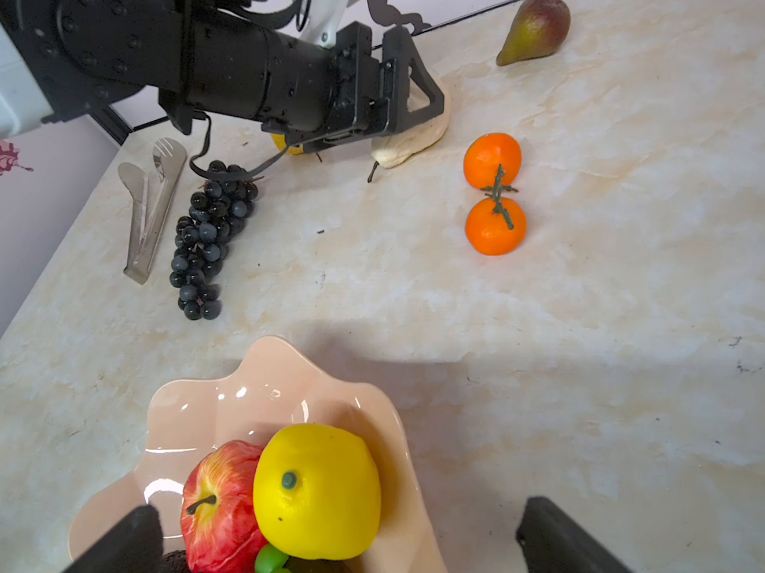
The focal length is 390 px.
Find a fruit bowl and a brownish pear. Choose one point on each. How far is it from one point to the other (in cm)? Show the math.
Fruit bowl: pixel (258, 378), depth: about 28.0 cm
Brownish pear: pixel (537, 26), depth: about 35.3 cm
Gap across the image: about 37.2 cm
Depth gap = 35.3 - 28.0 = 7.3 cm
Total distance = sqrt(gap across the image^2 + depth gap^2) = sqrt(37.2^2 + 7.3^2) = 37.9 cm
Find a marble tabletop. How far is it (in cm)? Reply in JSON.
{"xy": [643, 330], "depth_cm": 23.6}
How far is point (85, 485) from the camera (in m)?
0.374
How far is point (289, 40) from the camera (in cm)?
26.7
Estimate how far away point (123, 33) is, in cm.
19.9
